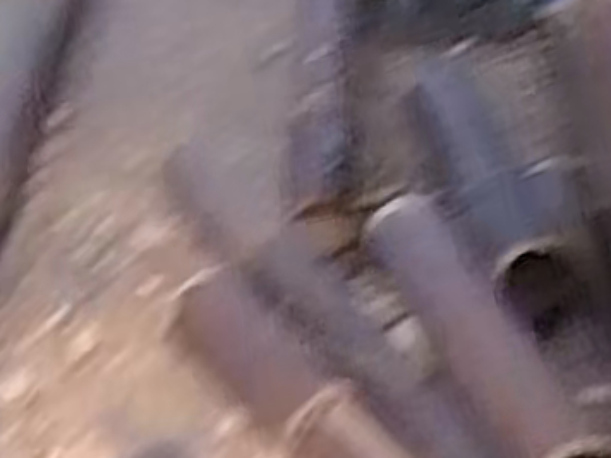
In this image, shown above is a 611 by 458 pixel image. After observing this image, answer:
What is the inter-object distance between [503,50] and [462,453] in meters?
0.571

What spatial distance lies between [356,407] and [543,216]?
27.7 cm

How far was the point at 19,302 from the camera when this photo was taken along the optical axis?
0.865 m

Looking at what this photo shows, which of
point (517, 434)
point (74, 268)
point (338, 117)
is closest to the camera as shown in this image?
point (517, 434)

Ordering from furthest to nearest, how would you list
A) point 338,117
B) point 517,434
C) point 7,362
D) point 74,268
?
point 338,117 > point 74,268 > point 7,362 > point 517,434

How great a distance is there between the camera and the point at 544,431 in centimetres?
74.5

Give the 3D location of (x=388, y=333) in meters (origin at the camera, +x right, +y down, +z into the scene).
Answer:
(0.061, 0.078, 0.869)

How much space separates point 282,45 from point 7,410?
0.563 meters

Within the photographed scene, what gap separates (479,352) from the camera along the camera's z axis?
81.6 cm

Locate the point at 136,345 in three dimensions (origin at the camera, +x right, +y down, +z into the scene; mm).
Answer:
(-127, 88, 855)

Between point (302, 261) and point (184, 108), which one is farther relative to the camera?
point (184, 108)

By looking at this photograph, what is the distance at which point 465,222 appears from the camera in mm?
930

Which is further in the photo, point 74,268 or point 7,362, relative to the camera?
point 74,268

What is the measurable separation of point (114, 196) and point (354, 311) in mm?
239

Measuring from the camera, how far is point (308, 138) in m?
1.007

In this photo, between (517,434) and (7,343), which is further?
(7,343)

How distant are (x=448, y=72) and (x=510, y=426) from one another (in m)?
0.470

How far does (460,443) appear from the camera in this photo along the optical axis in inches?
28.53

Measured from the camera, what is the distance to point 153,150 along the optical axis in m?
1.035

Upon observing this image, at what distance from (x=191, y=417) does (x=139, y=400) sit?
0.040 meters

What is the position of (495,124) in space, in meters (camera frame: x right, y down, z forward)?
(0.174, -0.097, 1.086)

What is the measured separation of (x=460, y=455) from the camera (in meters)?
0.715

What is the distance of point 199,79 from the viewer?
3.768 ft
